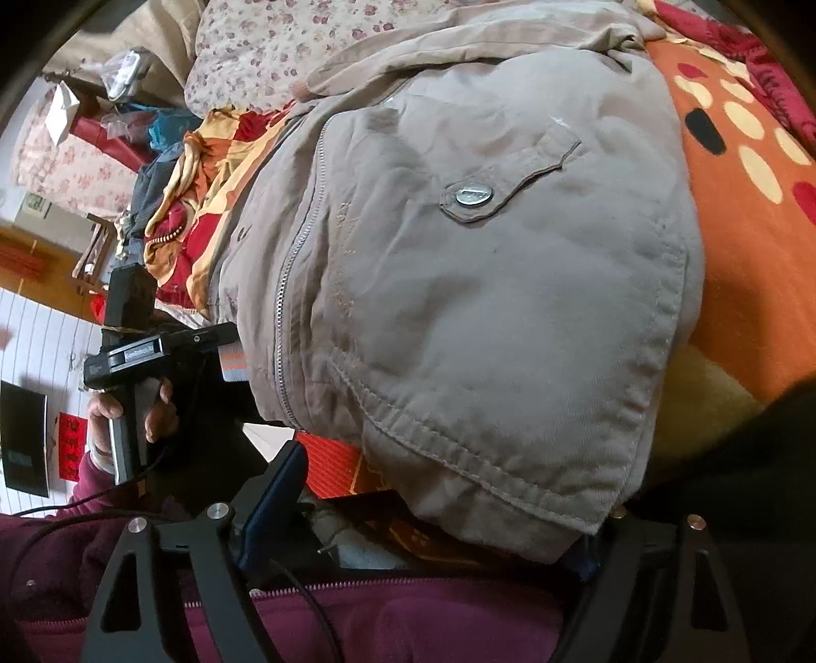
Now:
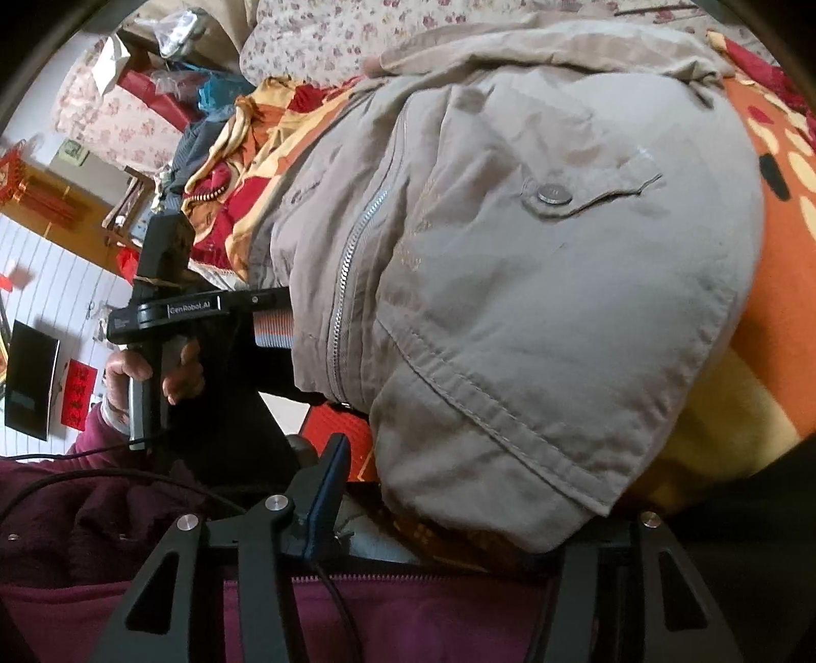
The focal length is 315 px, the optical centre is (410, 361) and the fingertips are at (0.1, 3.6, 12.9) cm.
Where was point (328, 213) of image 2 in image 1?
[261, 251]
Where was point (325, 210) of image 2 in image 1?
[258, 249]
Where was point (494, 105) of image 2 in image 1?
[406, 118]
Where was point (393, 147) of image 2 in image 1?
[315, 176]
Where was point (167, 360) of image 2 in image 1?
[140, 401]
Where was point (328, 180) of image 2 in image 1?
[259, 218]
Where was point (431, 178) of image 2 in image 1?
[343, 206]
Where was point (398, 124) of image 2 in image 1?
[317, 152]
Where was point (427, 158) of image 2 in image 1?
[340, 185]
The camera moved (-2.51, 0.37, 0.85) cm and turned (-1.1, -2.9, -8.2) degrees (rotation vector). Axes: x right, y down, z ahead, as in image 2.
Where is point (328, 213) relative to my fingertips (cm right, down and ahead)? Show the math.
Same point in image 1: (261, 251)
Lens distortion: too large to triangulate
Depth by eye: about 17.1 cm
Right of the camera: about -5.0 cm
Down from the camera: about -8.9 cm
Offset = (right, down, depth) - fingertips = (-5.0, -8.9, 17.1) - (0.1, 3.6, 12.9) = (-5.1, -12.5, 4.2) cm
Between the fingers? no
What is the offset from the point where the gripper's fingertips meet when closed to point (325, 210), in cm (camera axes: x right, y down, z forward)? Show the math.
Same point in image 1: (258, 249)
Lens distortion: too large to triangulate
Depth by eye: about 17.2 cm
Right of the camera: about -5.2 cm
Down from the camera: about -9.2 cm
Offset = (right, down, depth) - fingertips = (-5.2, -9.2, 17.2) - (0.1, 3.6, 12.9) = (-5.3, -12.8, 4.3) cm
Between the fingers? no
